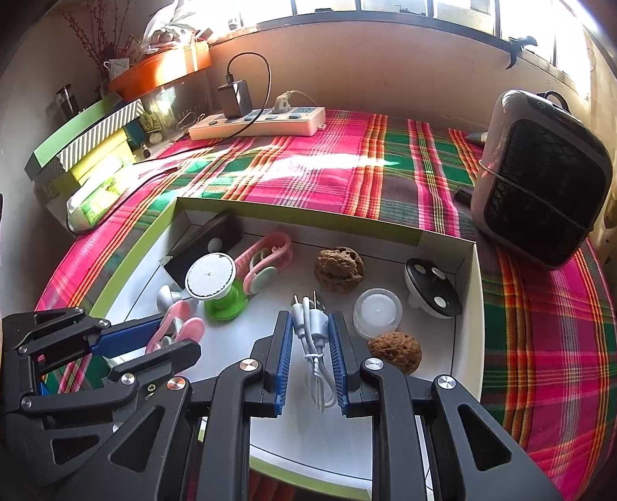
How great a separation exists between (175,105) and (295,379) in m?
0.595

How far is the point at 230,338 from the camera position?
0.456 feet

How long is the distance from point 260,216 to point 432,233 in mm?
120

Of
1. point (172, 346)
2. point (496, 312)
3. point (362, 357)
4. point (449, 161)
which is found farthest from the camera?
point (449, 161)

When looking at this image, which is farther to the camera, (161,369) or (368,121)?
(368,121)

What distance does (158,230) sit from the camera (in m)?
0.177

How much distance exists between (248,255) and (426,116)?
45.1 centimetres

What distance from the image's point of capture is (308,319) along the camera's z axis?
115 millimetres

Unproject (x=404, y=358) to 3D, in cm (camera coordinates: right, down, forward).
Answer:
(4.5, 5.0, 9.8)

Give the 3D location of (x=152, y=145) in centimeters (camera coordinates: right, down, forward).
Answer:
(-37.4, -25.5, 44.5)

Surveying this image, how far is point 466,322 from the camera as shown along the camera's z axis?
4.40 inches

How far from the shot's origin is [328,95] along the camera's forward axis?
0.434 metres

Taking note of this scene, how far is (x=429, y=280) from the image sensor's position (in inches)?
5.02

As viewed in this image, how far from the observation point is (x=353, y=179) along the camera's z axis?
0.776ft

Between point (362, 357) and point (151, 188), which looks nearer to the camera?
point (362, 357)

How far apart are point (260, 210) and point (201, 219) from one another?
7.1cm

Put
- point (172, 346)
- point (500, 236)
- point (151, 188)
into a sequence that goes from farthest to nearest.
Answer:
point (151, 188) > point (500, 236) > point (172, 346)

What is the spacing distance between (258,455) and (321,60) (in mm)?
587

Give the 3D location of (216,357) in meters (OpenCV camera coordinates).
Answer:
(-0.058, 0.067, 0.131)

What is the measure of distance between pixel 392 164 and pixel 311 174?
9.8 cm

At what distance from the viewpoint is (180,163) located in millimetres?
327

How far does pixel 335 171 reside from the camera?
9.82 inches

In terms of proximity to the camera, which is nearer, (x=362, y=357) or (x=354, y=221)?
(x=362, y=357)
